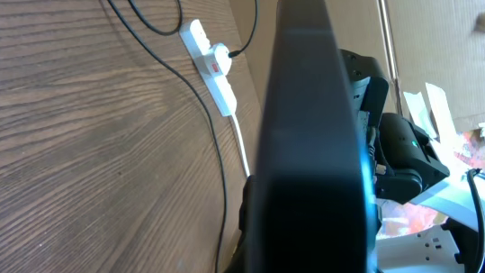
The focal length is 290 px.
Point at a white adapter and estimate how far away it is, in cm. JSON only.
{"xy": [212, 61], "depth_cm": 54.2}
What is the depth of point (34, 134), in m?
0.23
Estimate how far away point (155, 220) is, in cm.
35.2
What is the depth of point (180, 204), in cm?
40.9
